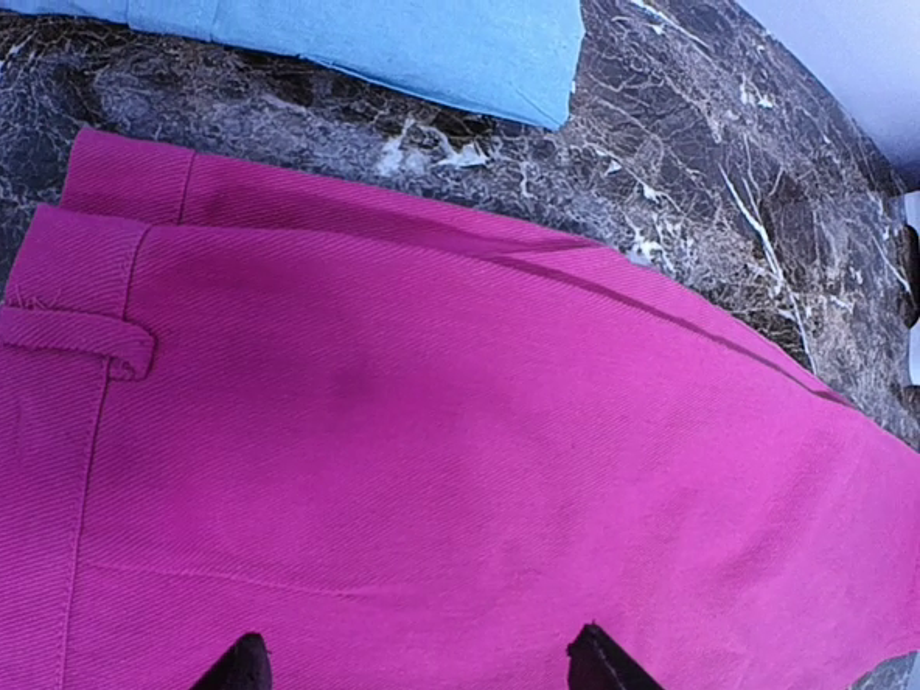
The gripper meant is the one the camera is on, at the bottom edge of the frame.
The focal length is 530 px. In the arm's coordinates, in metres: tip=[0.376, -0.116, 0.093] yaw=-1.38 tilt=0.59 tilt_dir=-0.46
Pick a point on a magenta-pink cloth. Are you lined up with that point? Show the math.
Magenta-pink cloth: at (400, 435)
Spot straight below the gripper: (336, 562)
Error right in the image ≈ 0.021 m
Error up in the image ≈ 0.038 m
Image right, in the arm's axes = (cos(yaw), sin(yaw)) = (cos(-1.38), sin(-1.38)) = (0.190, -0.982)
Image up, in the arm's axes = (-sin(yaw), cos(yaw)) = (0.982, 0.190)
Move = error right × image right + error up × image up = 0.021 × (0.190, -0.982) + 0.038 × (0.982, 0.190) = (0.041, -0.013) m
Target = tip + move = (0.376, -0.116) + (0.041, -0.013) = (0.417, -0.129) m
Length of the move = √(0.041² + (-0.013)²) = 0.043 m
Lined up (within 0.02 m)? 0.043 ≥ 0.02, so no
